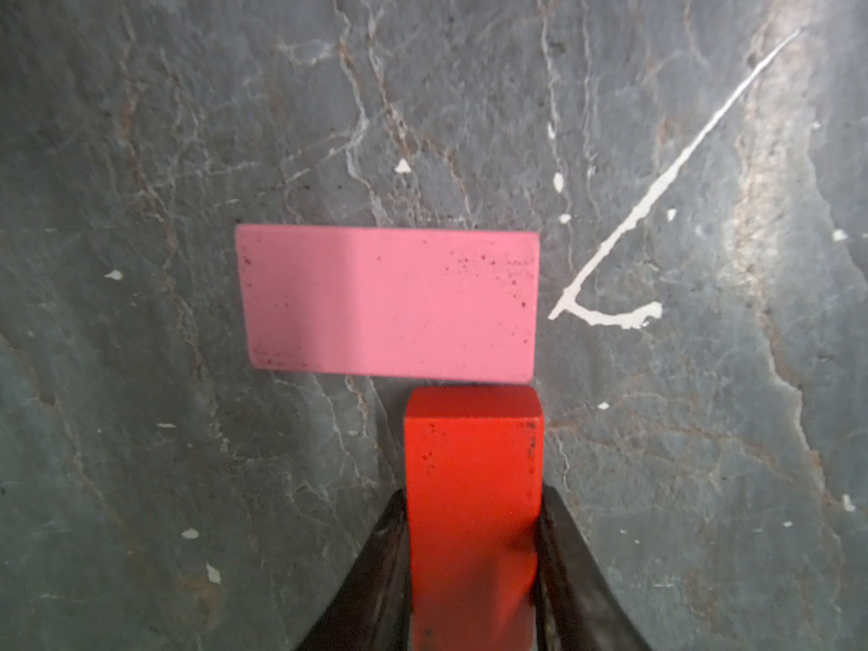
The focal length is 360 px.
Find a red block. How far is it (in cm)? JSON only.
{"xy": [471, 428], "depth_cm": 7.4}
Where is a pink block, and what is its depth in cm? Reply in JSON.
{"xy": [363, 301], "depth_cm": 7.3}
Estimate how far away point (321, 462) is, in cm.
9.8
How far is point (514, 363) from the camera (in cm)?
7.3
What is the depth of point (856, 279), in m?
0.078
